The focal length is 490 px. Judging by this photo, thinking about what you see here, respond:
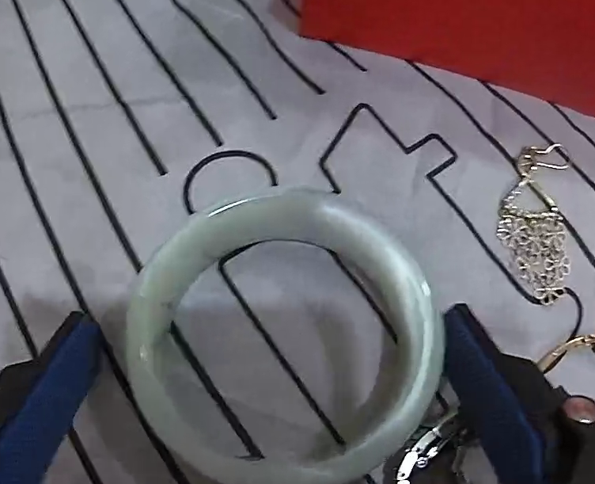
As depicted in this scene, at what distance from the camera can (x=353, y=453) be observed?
0.097m

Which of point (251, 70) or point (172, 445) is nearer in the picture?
point (172, 445)

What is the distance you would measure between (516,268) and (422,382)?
0.168 ft

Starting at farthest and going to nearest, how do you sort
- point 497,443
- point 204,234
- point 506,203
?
point 506,203
point 204,234
point 497,443

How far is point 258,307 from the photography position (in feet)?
0.399

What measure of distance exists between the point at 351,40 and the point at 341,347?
104 millimetres

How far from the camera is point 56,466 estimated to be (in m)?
0.101

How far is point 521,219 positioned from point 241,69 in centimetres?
10.1

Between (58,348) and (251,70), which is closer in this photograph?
(58,348)

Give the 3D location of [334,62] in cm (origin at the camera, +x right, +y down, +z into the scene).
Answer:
(1.3, -6.0, 15.6)

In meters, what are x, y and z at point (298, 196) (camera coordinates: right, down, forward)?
(0.000, -0.011, 0.117)

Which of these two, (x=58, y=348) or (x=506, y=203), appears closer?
(x=58, y=348)

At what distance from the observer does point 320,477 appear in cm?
9.4

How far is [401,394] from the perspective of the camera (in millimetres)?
102

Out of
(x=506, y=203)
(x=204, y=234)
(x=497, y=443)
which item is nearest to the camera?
(x=497, y=443)

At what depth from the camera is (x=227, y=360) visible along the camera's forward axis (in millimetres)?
116

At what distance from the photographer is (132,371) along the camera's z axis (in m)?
0.103

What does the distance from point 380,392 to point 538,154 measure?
0.306ft

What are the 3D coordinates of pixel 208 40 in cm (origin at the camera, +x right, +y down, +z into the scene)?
(-3.1, -7.0, 15.7)

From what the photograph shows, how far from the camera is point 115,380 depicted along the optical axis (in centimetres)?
11.1

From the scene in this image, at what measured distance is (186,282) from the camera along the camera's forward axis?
0.376ft

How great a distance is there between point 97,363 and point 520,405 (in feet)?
0.307

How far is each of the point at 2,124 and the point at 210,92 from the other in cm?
7.1
